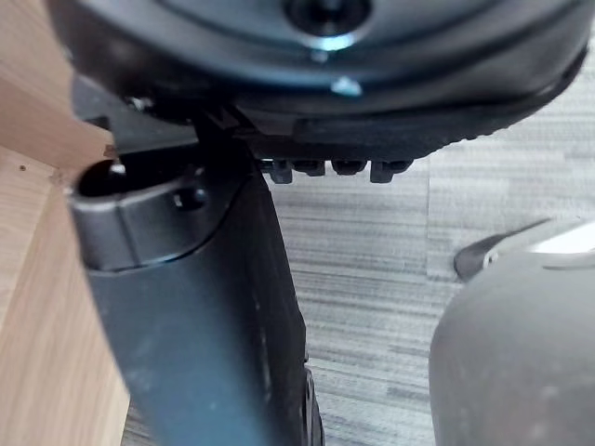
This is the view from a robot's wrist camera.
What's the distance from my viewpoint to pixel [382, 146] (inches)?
2.9

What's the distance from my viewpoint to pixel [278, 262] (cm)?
7.5

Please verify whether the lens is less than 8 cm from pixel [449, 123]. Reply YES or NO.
YES.

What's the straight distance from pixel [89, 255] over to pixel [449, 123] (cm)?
7.4

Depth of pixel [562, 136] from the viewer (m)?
0.498

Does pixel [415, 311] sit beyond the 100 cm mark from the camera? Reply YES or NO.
NO.

